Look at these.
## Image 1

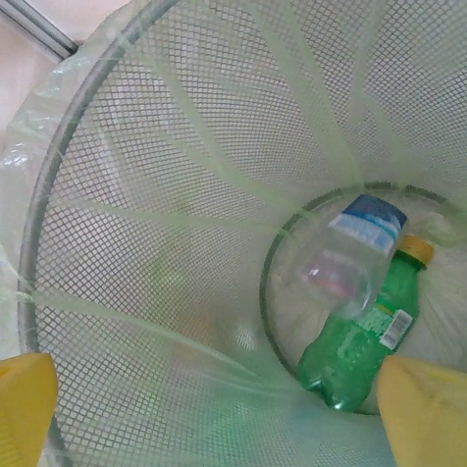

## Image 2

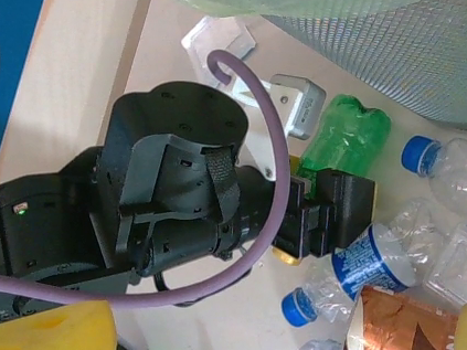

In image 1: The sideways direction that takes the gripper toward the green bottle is right.
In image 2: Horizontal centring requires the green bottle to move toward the left.
